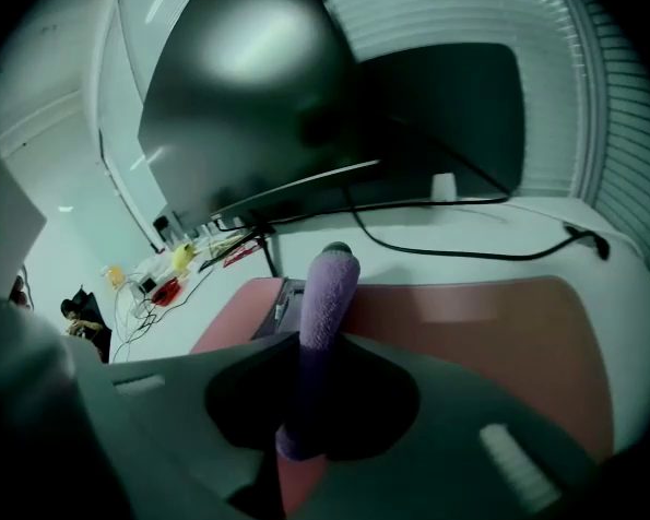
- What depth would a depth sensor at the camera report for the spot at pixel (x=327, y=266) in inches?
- 3.9 inches
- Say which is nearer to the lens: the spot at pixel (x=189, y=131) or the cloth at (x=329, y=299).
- the cloth at (x=329, y=299)
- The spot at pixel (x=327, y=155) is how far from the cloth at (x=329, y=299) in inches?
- 5.4 inches
